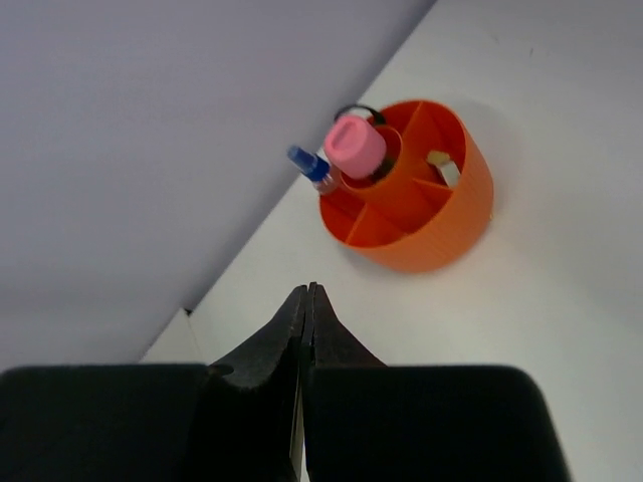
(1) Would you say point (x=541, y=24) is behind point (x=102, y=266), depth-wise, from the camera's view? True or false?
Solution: False.
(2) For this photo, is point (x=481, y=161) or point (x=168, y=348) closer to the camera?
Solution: Point (x=481, y=161).
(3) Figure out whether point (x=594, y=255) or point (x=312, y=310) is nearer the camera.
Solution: Point (x=312, y=310).
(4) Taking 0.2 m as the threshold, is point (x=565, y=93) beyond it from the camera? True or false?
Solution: True.
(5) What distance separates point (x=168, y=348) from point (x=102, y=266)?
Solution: 0.165 m.
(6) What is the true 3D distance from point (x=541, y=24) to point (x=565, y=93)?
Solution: 0.099 m.
